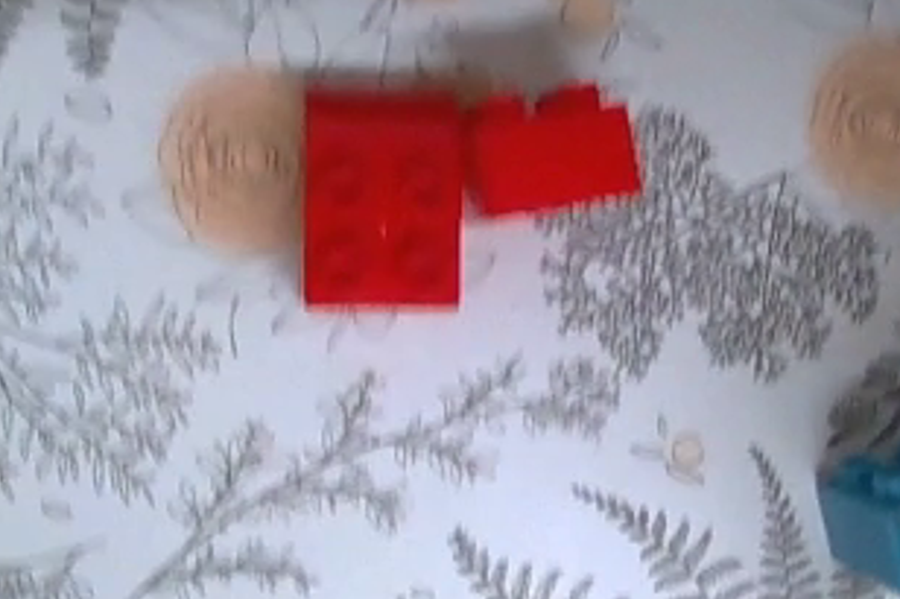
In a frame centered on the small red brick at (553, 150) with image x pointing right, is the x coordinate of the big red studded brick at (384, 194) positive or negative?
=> negative
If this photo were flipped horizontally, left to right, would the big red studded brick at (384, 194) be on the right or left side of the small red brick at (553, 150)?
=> right
